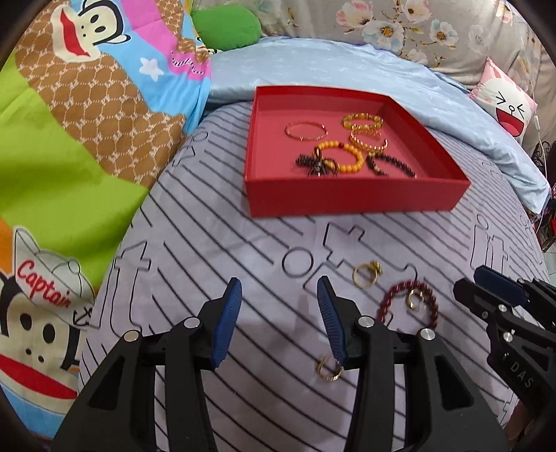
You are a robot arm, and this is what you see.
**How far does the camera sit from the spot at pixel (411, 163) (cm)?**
25.0 centimetres.

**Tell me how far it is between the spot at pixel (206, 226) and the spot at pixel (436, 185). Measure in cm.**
22.4 centimetres.

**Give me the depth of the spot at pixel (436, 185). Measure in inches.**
6.4 inches.

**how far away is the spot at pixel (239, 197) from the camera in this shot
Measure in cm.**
21.1 centimetres.

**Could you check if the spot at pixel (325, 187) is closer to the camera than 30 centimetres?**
Yes.

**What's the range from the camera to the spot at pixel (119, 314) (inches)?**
5.4 inches.

